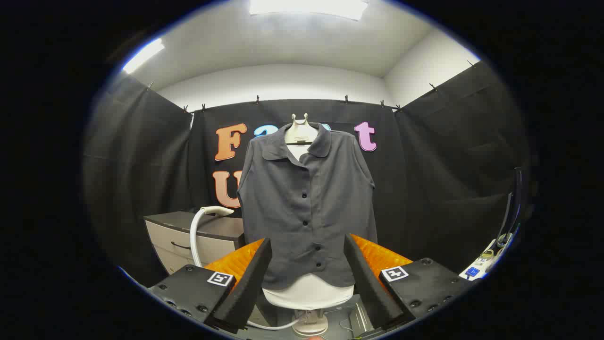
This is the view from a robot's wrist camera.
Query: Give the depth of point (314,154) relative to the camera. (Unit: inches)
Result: about 20.3 inches
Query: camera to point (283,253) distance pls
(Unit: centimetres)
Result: about 43.6 centimetres
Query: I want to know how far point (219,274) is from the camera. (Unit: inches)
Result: about 2.5 inches
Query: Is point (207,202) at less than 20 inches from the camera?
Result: no
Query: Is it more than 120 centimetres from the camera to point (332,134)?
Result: no
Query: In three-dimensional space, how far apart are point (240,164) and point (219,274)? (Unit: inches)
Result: about 45.8 inches
